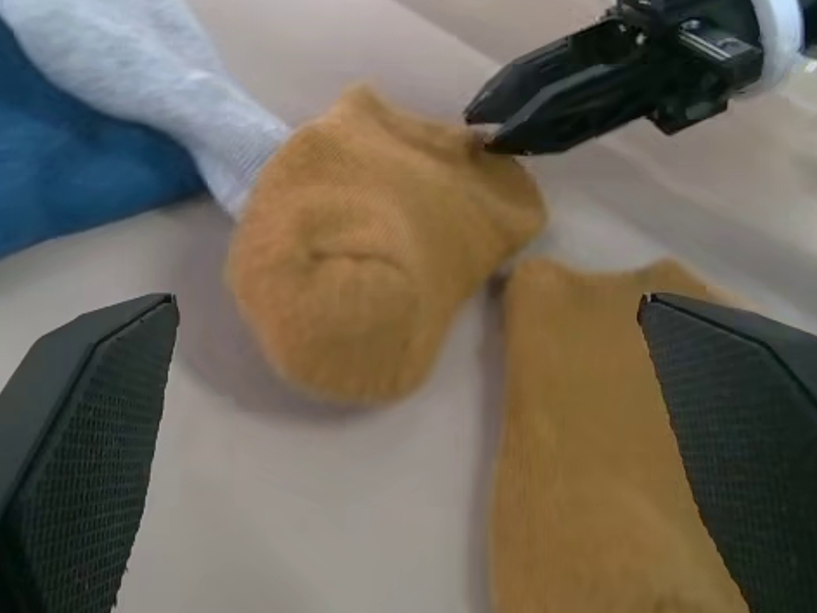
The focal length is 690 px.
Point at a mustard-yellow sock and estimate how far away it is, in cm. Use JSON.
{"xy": [383, 215], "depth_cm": 18.9}
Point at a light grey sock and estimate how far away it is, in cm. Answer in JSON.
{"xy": [97, 23], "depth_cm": 21.4}
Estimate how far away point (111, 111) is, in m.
0.203
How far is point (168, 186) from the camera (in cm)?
20.9
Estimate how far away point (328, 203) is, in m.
0.182
